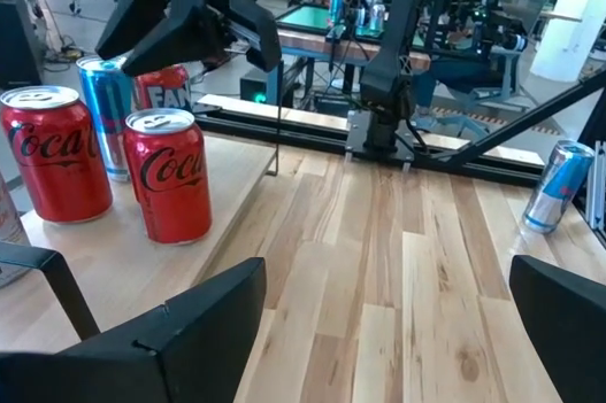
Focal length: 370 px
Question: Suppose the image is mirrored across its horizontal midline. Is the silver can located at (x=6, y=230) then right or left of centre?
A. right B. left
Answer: B.

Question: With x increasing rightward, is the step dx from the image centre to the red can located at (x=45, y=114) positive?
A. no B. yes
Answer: A.

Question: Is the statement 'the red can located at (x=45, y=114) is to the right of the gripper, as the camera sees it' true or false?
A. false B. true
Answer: A.

